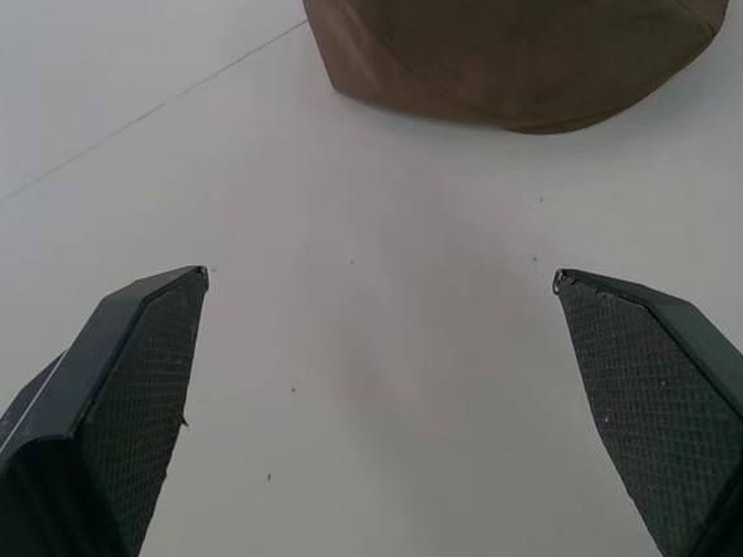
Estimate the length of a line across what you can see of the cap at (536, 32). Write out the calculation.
Actual size: about 19.6 cm
Edge pixels: (313, 32), (718, 32)
Size in the image = 718 - 313 = 405 px
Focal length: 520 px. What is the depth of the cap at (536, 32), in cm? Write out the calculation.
Distance = focal length * actual size / size in the image = 520 * 19.6 / 405 = 25.2 cm
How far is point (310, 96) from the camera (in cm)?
31.1
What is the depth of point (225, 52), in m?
0.349
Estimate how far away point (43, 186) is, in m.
0.345
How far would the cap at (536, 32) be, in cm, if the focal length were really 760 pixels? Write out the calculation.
Distance = focal length * actual size / size in the image = 760 * 19.6 / 405 = 36.8 cm
